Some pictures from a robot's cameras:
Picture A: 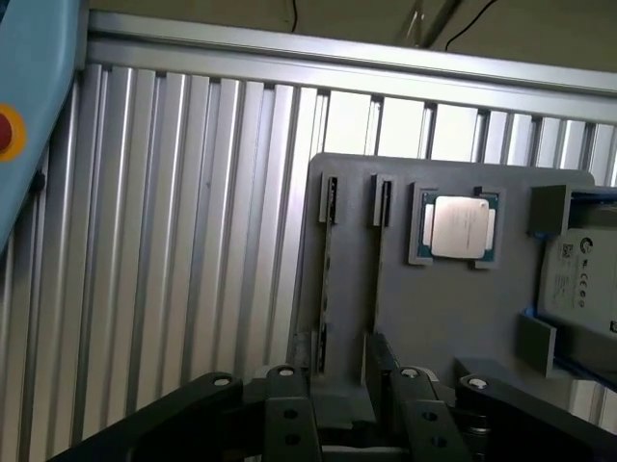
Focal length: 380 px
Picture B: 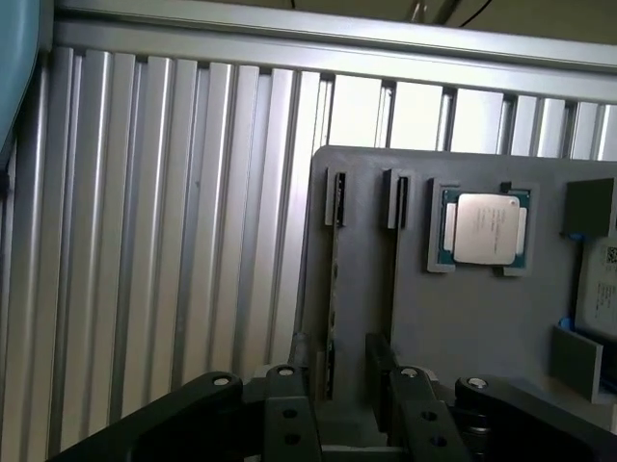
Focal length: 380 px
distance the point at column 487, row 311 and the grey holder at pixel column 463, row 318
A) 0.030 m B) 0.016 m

B

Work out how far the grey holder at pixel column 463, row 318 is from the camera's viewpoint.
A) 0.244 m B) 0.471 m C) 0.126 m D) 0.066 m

A

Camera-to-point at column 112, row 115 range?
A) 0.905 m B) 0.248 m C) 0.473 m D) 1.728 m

B

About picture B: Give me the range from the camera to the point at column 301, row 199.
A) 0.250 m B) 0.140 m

A

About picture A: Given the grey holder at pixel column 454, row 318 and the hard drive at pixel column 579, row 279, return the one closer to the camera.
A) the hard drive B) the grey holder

A

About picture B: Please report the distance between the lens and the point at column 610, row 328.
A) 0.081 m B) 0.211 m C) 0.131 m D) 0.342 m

B

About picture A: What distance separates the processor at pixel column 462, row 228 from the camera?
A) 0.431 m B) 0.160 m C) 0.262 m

C

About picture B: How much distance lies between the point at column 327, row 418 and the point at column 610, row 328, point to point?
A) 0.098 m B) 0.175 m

B

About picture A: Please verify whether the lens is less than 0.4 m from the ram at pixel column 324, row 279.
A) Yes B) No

A

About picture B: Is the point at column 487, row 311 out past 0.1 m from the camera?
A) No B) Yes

B

